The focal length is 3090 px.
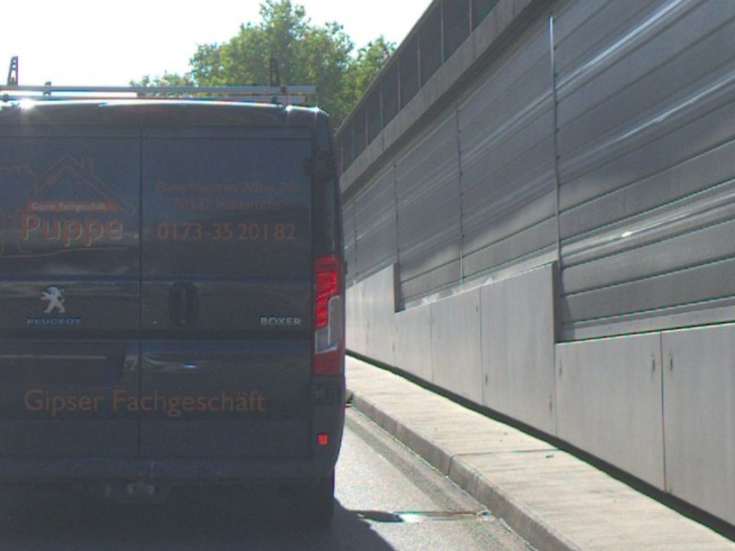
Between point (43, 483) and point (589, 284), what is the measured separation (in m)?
5.53

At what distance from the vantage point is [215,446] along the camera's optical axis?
48.0 ft

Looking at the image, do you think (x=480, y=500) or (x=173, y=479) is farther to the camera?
(x=480, y=500)

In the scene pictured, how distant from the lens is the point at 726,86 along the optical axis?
14.3 metres

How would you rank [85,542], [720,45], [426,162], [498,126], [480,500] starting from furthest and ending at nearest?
[426,162]
[498,126]
[480,500]
[85,542]
[720,45]

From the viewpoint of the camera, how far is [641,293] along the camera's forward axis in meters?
17.1

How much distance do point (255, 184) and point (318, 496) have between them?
4.92 feet

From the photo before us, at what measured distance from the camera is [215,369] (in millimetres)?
14620

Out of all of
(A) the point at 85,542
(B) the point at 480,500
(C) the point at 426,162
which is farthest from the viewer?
(C) the point at 426,162

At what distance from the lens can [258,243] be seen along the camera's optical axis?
14.6 meters

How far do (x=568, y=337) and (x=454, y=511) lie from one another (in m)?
2.86

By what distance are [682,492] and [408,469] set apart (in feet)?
17.3

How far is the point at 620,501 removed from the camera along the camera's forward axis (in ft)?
52.6

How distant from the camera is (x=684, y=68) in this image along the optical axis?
1545 cm

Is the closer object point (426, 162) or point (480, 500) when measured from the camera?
point (480, 500)

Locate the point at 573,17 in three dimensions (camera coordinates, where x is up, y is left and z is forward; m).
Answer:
(1.60, -1.28, 19.42)

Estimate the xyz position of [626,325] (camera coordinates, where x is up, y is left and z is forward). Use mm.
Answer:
(-276, -1458, 17535)

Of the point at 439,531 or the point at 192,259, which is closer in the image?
the point at 192,259

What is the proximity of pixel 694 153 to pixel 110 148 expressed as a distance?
289 cm

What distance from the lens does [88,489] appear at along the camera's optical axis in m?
14.5

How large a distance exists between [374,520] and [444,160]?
1237cm

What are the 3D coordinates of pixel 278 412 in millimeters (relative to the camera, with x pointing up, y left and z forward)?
(-645, 424, 14656)

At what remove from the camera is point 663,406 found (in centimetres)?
1598
